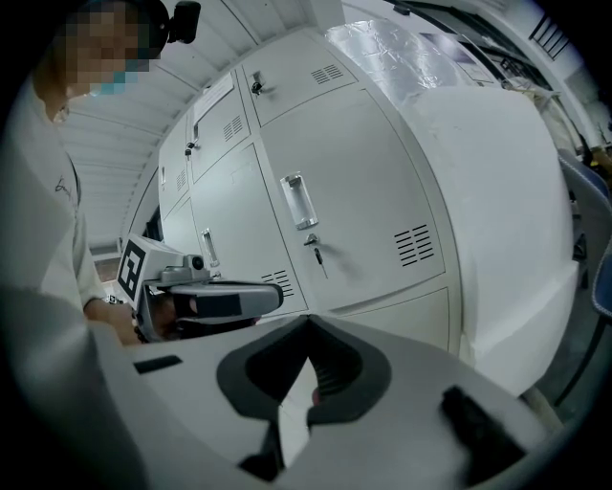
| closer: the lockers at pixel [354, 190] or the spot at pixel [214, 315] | spot at pixel [214, 315] |
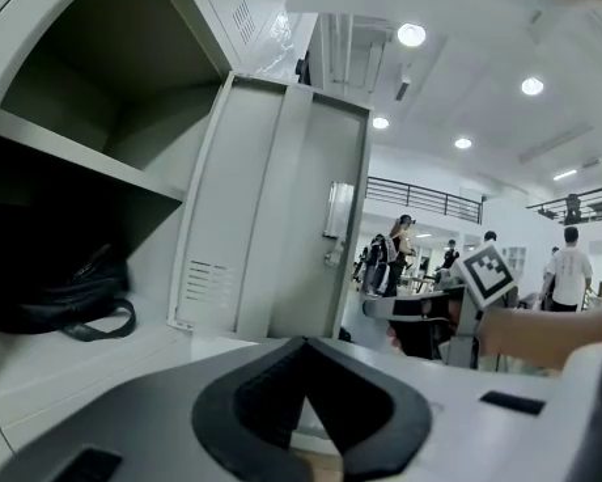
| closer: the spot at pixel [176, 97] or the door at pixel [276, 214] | door at pixel [276, 214] |
